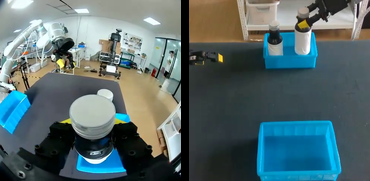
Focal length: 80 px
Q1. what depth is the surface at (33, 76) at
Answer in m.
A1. Estimated at 2.13 m.

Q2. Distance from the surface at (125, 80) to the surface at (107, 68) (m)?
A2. I'd say 0.72 m.

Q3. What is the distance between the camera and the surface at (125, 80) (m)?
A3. 2.37 m, roughly.

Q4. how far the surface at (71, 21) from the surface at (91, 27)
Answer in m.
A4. The distance is about 1.18 m.

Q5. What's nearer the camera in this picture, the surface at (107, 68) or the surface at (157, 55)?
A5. It looks like the surface at (107, 68) is nearer.

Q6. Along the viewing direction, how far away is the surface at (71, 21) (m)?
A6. It's 2.97 m away.

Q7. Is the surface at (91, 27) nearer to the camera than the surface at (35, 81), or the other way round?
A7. The surface at (35, 81) is closest.

